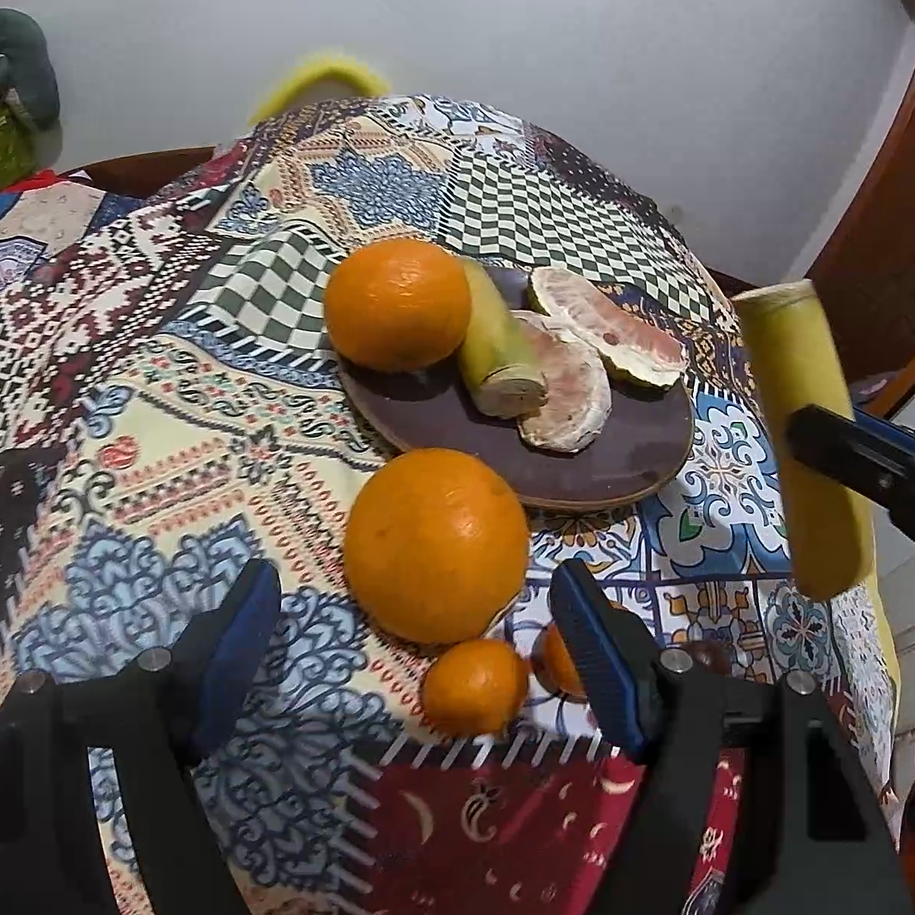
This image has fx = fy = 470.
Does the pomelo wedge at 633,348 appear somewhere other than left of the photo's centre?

yes

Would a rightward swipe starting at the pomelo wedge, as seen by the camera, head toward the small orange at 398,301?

no

